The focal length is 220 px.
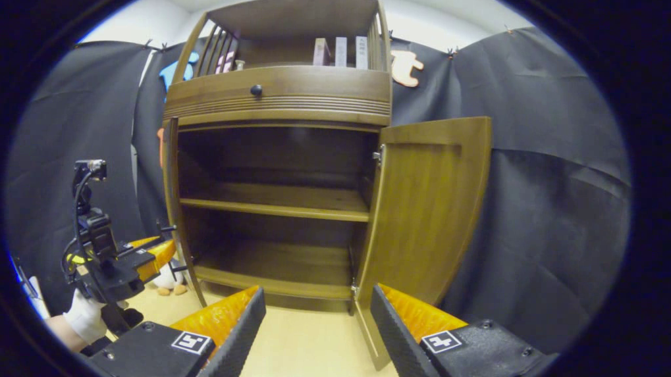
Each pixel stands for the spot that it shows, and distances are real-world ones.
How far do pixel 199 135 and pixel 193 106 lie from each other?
8.80 inches

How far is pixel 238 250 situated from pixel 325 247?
0.363 metres

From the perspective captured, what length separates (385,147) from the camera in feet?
1.348

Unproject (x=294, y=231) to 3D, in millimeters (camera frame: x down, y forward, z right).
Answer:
(206, 852, -170)

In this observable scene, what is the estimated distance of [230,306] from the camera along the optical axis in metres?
0.097

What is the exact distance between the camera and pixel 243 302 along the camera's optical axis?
107 millimetres

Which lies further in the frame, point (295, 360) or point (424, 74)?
point (424, 74)

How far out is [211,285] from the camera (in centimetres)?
59.0

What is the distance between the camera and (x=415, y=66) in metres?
0.915

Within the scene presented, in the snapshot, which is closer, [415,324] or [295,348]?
[415,324]

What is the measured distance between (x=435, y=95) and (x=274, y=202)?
103.3 centimetres

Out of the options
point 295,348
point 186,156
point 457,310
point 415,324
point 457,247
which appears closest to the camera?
point 415,324

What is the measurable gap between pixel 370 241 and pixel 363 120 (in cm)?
30.1

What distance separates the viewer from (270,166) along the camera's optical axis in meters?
0.785

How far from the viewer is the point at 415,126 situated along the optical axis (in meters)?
0.278

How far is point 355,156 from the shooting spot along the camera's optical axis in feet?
2.627

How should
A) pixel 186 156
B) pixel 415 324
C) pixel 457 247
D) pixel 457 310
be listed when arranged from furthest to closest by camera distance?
1. pixel 457 310
2. pixel 186 156
3. pixel 457 247
4. pixel 415 324

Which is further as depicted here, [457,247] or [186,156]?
[186,156]

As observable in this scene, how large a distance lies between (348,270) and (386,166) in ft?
1.541

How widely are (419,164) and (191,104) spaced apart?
51.1 centimetres

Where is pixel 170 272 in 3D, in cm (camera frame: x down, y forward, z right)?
(31.0, 49.5, -55.9)

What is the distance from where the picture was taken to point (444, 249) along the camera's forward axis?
20.0 centimetres

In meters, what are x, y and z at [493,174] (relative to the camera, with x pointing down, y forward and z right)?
(-0.093, 0.754, 0.717)
